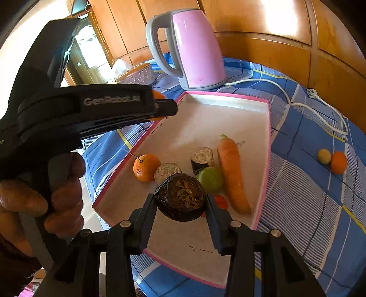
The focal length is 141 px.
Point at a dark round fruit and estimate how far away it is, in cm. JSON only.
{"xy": [180, 197], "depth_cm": 10.5}
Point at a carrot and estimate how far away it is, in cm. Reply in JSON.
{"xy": [232, 169], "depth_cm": 15.2}
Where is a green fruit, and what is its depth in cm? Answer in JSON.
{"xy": [212, 179], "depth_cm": 14.6}
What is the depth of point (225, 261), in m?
0.110
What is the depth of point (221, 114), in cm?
25.3
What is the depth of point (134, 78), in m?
0.431
